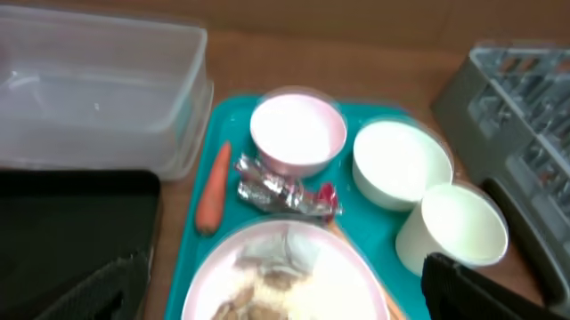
Give the straight-line distance between the bowl seen at [403, 163] and the tool tip. Give it in cm. Just the number.
31.6
Where does the carrot seen at [212, 200] sit, left or right, with respect to the gripper?
left
left or right for the teal tray seen at [370, 225]
right
What is the forward (approach-axis) distance from the jaw tips to the teal tray seen at [370, 225], in cm? Just the number.
19.9
Would a 8 centimeters advance of the TCP along its approach vector fall short of the carrot seen at [212, 200]?
yes
